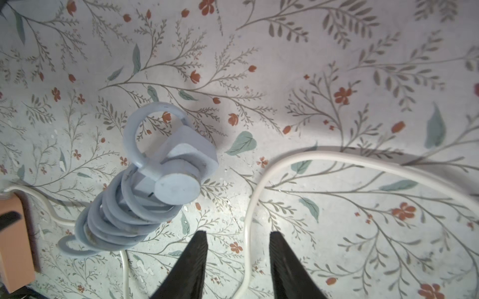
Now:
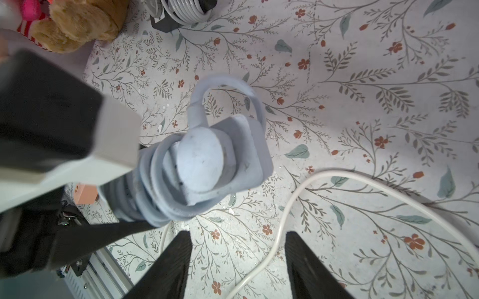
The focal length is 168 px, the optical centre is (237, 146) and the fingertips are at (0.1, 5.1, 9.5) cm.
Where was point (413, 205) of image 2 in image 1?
[394, 172]
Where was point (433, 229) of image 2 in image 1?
[423, 191]
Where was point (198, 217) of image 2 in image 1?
[157, 256]
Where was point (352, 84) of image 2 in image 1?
[285, 15]
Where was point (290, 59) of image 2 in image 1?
[185, 3]
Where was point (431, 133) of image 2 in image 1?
[408, 60]
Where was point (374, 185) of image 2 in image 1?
[344, 160]
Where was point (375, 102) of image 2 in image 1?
[324, 35]
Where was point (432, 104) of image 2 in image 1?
[404, 11]
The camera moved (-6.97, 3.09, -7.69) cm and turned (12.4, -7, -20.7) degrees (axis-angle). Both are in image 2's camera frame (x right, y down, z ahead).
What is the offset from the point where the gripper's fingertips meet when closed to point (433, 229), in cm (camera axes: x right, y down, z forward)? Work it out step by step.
Match in image 1: (423, 191)
Lens distortion: small
Corrected for the turn = (423, 191) rotated by (-12.4, 7, 20.7) degrees = (465, 337)
Disparity in y = 337 − 229 = 108 px
Pixels from centre = 337 − 146 = 191 px
Depth = (focal length × move down − pixels from centre × move ahead) ÷ disparity = (168 × 3.09 − 191 × (-7.69)) ÷ 108 = (519.12 − (-1468.79)) ÷ 108 = 1987.91 ÷ 108 = 18.4 cm
Right of the camera ≈ 21.6 cm
Down from the camera ≈ 8.6 cm
Offset = (right, down, depth) − fingertips = (21.6, 8.6, 18.4) − (0.1, 5.1, 9.5) = (21.5, 3.5, 8.9) cm
If I closed now, would that point be between the fingertips? no
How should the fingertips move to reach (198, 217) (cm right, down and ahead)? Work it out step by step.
Match in image 1: (157, 256)
Lens distortion: small
Corrected for the turn = (157, 256) rotated by (-12.4, 7, 20.7) degrees = (128, 268)
Disparity in x = 128 − 198 = -70 px
Pixels from centre = 128 − 237 = -109 px
Depth = (focal length × move right − pixels from centre × move ahead) ÷ disparity = (168 × (-6.97) − (-109) × (-7.69)) ÷ (-70) = (-1170.96 − 838.21) ÷ (-70) = -2009.17 ÷ (-70) = 28.7 cm
Right of the camera ≈ -6.7 cm
Down from the camera ≈ 11.3 cm
Offset = (right, down, depth) − fingertips = (-6.7, 11.3, 28.7) − (0.1, 5.1, 9.5) = (-6.8, 6.2, 19.2) cm
If I closed now, would that point be between the fingertips? no
